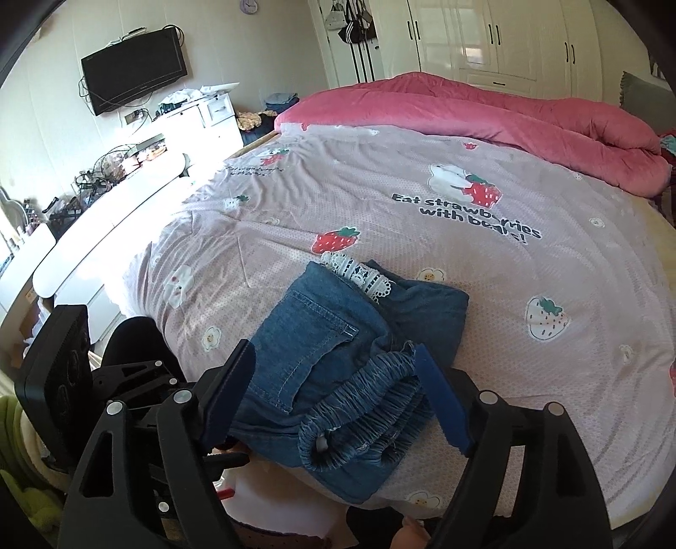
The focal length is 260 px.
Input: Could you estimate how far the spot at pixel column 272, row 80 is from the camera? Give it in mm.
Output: Roughly 2124 millimetres from the viewpoint.
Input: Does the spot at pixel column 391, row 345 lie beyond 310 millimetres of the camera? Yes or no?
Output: no
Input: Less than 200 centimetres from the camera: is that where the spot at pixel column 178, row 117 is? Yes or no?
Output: yes
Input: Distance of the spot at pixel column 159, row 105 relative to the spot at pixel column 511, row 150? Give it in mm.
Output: It's about 2024 millimetres.
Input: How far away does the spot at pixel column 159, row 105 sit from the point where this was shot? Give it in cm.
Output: Depth: 118.8 centimetres.
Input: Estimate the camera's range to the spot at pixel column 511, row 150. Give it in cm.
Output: 50.0 centimetres, roughly.
